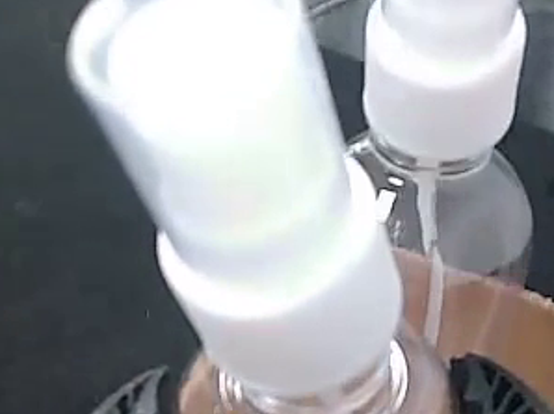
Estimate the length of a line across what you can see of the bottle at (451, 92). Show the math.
True size: about 2.2 cm
Edge pixels: (364, 91), (515, 94)
Apparent size = sqrt((515 - 364)^2 + (94 - 91)^2) = 151 px
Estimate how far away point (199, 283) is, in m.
0.085
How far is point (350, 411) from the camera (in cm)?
10.7
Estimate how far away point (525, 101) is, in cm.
47.6
